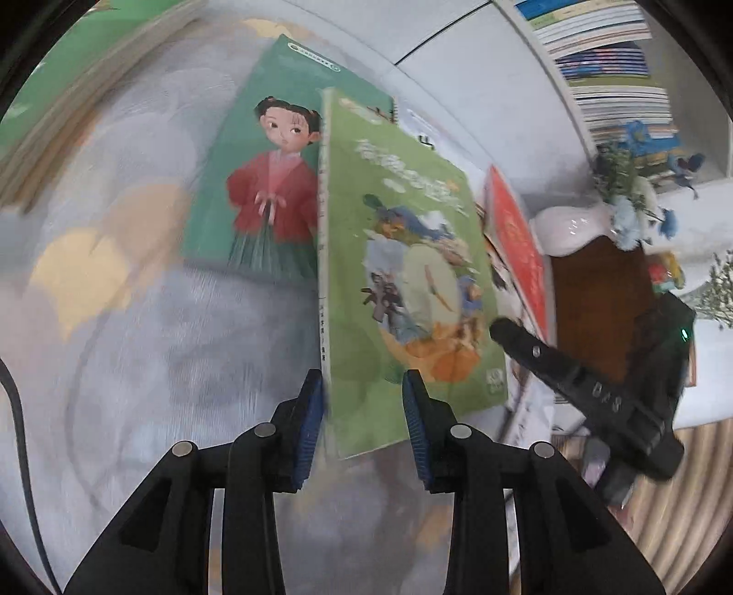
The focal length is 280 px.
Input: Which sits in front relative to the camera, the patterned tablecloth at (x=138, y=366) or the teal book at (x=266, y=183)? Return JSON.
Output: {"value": "patterned tablecloth"}
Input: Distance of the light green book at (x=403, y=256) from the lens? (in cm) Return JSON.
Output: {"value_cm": 15.9}
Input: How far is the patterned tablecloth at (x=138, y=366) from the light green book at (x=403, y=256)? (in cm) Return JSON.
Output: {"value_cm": 14.4}
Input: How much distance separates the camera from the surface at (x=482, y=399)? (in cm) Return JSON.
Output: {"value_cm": 17.9}
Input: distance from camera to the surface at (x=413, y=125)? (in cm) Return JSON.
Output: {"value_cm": 23.2}
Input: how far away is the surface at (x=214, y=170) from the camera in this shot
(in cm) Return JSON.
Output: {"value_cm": 10.8}
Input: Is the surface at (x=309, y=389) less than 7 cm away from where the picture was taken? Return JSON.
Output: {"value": false}
